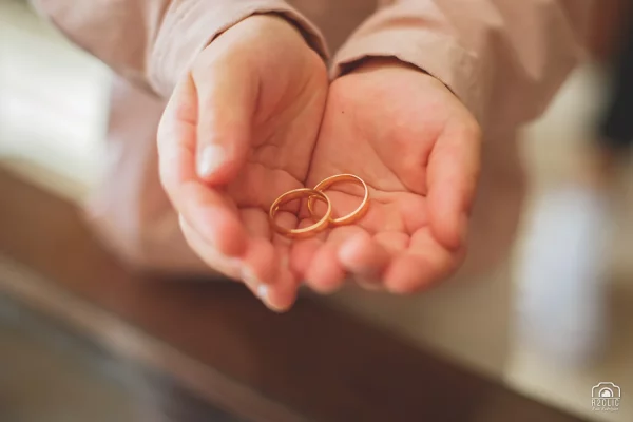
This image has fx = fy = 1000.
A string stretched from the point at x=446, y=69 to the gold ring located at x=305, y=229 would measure 85 mm.
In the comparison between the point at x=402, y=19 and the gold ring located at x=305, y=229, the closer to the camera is the gold ring located at x=305, y=229.
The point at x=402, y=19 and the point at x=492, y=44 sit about 39 mm from each other.
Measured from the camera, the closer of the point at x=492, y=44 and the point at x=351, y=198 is the point at x=351, y=198.
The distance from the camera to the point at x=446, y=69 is 352 mm.
